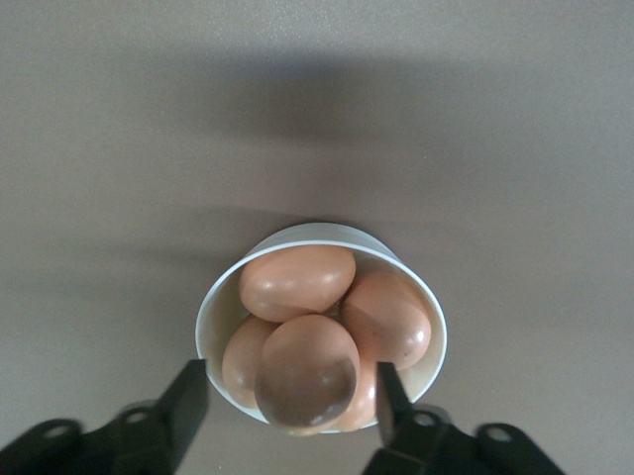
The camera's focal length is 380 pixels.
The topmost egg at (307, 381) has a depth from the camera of 15 cm.
